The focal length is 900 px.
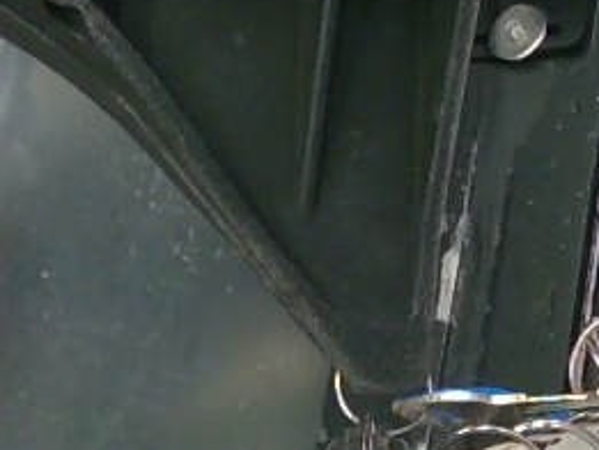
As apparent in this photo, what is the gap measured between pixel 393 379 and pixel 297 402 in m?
0.308

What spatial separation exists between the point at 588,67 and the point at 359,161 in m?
0.303

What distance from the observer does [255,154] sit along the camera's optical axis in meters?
0.150

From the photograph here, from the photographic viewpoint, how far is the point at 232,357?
1.616ft

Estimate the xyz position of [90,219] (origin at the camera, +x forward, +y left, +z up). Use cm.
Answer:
(61.0, 13.4, 0.2)

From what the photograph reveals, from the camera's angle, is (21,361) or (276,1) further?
(21,361)

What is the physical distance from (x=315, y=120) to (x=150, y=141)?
0.029m

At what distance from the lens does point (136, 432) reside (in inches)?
20.41

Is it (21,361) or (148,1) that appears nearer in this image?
(148,1)

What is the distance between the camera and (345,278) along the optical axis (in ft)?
0.502

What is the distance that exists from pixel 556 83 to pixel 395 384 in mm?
309

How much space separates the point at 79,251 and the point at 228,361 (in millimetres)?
162

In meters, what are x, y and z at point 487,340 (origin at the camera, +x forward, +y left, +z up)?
(0.403, -0.086, -0.053)

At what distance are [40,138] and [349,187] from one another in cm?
55.9

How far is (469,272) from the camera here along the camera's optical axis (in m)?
0.420

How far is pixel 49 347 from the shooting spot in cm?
59.3

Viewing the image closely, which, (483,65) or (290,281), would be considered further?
(483,65)

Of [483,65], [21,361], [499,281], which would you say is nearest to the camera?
[499,281]

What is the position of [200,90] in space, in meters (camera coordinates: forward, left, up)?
(0.148, 0.015, 0.021)

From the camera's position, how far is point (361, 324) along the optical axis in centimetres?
15.3

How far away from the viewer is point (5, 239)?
2.171 ft

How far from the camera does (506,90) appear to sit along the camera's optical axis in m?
0.444

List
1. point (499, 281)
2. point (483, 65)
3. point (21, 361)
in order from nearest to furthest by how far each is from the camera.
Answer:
point (499, 281)
point (483, 65)
point (21, 361)
